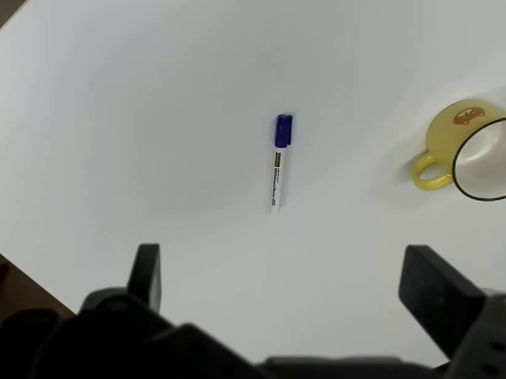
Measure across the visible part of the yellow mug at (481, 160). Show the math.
True size ≈ 9.5 cm
Edges: (467, 196), (502, 109)
Apparent size = √((502 − 467)² + (196 − 109)²) = 94 px
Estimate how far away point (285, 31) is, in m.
0.496
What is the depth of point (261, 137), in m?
0.559
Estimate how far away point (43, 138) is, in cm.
57.1
